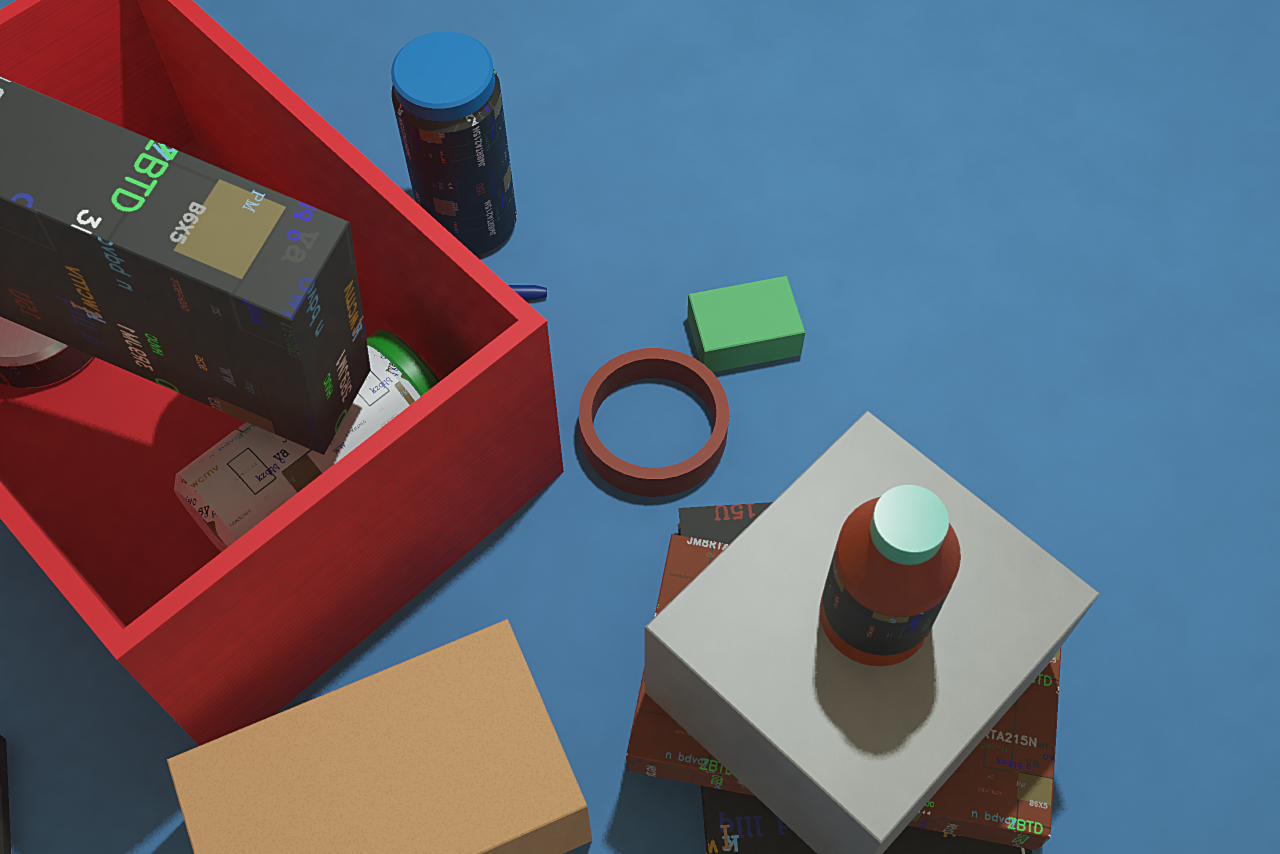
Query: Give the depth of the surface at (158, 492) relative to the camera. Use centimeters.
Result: around 87cm
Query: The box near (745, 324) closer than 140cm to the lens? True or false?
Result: true
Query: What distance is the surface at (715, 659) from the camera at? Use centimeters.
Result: around 66cm
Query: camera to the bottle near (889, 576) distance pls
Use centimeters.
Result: around 59cm
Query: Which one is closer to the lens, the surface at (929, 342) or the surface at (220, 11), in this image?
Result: the surface at (929, 342)
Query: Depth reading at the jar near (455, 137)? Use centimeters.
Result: around 85cm
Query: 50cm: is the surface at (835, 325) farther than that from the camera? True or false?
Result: true
